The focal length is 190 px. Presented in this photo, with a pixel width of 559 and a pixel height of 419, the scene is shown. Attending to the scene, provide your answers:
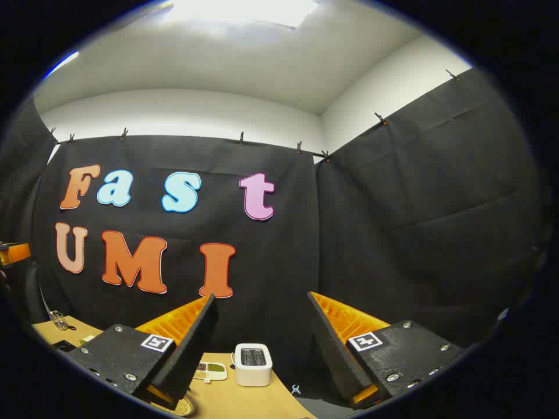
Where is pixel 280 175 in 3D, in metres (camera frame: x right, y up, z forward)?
(0.007, 0.216, 1.031)

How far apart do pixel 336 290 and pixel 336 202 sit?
51.3cm

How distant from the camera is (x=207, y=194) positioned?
2.773ft

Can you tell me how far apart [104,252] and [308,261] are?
39.36 inches

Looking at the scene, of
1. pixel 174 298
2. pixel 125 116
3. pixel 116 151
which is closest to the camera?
pixel 174 298

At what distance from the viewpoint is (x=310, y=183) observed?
42.15 inches

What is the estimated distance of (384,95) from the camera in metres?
1.13

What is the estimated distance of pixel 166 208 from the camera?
0.75m

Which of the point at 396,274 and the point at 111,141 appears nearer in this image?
the point at 396,274

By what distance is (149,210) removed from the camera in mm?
714

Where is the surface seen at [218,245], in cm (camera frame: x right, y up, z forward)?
(-27.6, -18.7, 79.8)

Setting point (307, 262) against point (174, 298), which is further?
point (307, 262)

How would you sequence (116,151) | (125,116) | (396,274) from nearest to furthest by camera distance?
(396,274)
(116,151)
(125,116)

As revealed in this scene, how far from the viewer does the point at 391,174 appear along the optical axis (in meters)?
0.69

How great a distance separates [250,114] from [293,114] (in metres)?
0.58

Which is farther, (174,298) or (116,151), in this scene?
(116,151)

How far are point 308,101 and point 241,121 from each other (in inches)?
36.73

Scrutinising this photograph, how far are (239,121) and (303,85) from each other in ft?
3.03

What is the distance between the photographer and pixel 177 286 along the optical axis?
684 millimetres

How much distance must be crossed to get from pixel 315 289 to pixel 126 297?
3.055ft

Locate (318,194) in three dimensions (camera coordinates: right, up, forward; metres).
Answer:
(0.242, 0.103, 1.123)

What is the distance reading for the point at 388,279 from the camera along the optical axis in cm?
59.4

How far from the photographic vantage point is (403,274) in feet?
1.78
